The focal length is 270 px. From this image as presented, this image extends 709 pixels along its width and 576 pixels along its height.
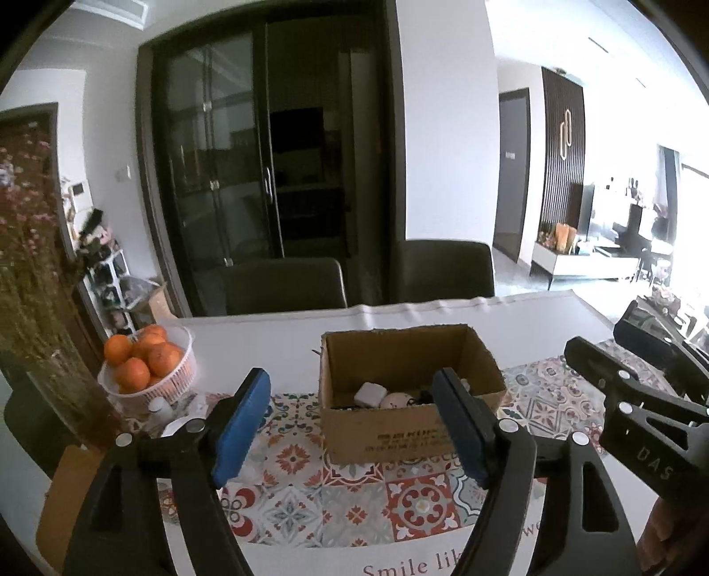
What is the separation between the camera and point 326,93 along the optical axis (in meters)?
1.266

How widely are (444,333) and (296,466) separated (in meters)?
0.315

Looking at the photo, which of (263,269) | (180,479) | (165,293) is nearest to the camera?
(180,479)

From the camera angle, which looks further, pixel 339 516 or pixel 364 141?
pixel 364 141

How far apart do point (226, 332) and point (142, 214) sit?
1324 mm

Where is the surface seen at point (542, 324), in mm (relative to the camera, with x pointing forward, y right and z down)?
(628, 537, 67)

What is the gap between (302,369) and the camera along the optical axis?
21.84 inches

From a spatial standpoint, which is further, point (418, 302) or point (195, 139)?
point (195, 139)

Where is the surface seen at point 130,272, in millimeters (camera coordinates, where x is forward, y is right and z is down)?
(1447, -1563, -202)

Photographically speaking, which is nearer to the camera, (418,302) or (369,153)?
(418,302)

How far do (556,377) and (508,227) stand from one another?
3.297 metres

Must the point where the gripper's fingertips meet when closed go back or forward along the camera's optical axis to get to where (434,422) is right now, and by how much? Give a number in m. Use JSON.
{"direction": "forward", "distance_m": 0.176}

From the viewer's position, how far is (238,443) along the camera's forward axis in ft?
0.286

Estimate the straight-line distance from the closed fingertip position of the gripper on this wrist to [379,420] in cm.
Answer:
20.2

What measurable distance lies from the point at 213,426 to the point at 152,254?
1.870 m

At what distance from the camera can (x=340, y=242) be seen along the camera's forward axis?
176.9 cm

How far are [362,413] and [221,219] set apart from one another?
1585 mm

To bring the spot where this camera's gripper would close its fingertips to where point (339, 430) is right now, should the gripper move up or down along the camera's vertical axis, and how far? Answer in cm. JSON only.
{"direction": "down", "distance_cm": 12.5}

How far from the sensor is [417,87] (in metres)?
1.080

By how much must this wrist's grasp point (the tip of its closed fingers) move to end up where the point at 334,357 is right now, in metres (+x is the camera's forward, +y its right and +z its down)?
(0.302, -0.027, 0.056)

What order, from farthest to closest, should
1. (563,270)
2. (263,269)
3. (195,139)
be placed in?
(563,270)
(195,139)
(263,269)

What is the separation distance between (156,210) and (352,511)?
1805mm

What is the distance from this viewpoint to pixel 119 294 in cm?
132.2

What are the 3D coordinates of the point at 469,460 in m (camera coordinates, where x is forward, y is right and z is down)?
(0.079, 0.042, 0.057)

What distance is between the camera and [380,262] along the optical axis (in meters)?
1.821

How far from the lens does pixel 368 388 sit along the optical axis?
1.463 ft

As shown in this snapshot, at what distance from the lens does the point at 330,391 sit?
0.416 meters
